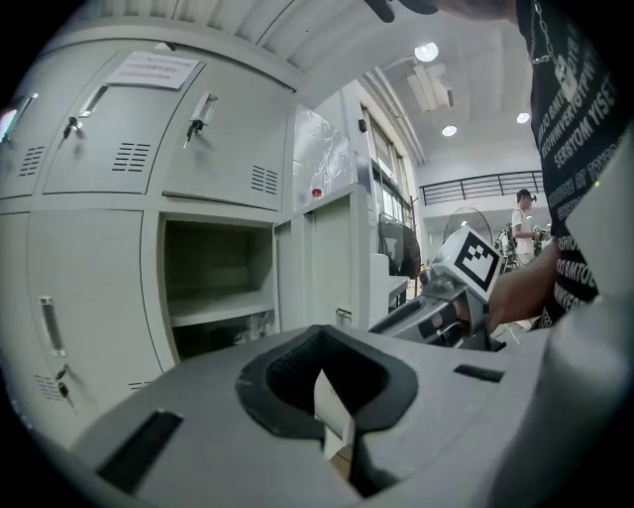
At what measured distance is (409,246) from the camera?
169.1 centimetres

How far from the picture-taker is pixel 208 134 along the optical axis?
0.735ft

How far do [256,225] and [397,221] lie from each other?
1904mm

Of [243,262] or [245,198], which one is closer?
[245,198]

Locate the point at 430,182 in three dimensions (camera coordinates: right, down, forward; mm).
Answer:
(4477, -2841, 4832)

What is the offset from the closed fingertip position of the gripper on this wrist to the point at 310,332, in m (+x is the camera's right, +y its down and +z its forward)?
(-0.013, 0.002, -0.013)

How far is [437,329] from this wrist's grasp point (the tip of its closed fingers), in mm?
132

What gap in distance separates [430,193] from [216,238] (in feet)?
22.836

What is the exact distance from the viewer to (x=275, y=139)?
348 millimetres

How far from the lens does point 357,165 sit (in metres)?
1.523

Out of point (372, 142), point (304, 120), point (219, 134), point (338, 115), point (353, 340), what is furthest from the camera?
point (372, 142)

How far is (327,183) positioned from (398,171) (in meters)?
5.066

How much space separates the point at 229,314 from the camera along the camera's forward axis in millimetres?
309

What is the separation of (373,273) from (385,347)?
1.843 ft

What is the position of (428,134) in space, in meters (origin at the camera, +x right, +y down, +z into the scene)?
(4.016, -4.333, 3.856)

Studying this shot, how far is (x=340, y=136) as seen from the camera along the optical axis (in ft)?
2.272

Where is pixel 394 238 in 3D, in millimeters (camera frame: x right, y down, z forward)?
(952, -181, 1741)

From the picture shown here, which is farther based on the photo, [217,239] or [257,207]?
[217,239]

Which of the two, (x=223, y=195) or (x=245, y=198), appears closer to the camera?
(x=223, y=195)

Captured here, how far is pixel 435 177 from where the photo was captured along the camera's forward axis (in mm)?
4684

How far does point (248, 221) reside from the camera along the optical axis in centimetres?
31.7

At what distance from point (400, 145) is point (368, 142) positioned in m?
3.668

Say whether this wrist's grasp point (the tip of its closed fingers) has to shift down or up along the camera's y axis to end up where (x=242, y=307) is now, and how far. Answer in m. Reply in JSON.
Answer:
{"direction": "down", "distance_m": 0.084}

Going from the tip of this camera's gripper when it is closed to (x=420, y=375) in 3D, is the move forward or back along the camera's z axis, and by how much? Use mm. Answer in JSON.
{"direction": "back", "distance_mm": 70}

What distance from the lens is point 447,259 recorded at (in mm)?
145

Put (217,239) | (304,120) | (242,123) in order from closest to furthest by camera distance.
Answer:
1. (242,123)
2. (217,239)
3. (304,120)

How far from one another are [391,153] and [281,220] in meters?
5.239
